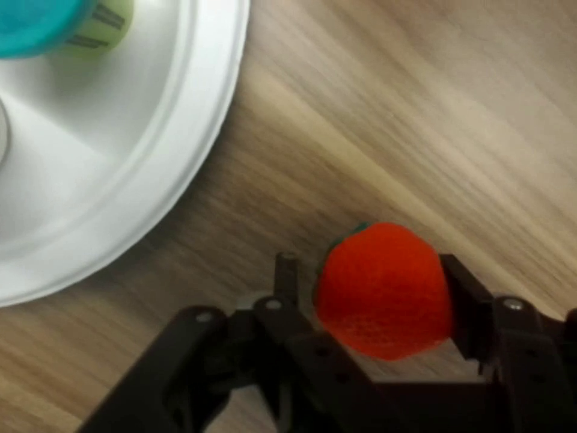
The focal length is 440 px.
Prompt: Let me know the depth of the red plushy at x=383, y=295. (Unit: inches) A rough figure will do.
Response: 5

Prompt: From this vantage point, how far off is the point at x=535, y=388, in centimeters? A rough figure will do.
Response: 8

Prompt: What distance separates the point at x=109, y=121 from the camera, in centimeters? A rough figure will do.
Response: 16

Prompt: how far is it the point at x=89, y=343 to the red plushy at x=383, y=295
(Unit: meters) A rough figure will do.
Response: 0.12

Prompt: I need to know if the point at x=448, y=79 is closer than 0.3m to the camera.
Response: yes

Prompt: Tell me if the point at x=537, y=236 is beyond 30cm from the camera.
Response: no

